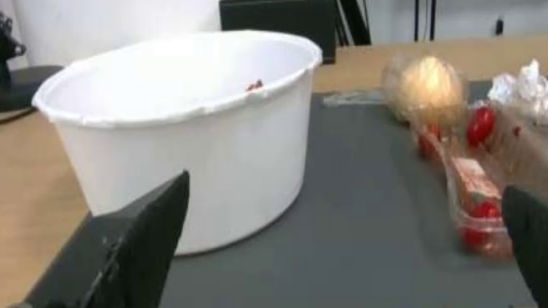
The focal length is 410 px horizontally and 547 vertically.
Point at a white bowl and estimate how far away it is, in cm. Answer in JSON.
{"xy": [188, 129], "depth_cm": 27.4}
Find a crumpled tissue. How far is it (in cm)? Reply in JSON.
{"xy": [530, 88], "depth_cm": 45.0}
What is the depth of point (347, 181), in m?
0.405
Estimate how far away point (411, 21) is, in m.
2.989
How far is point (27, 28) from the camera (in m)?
0.829
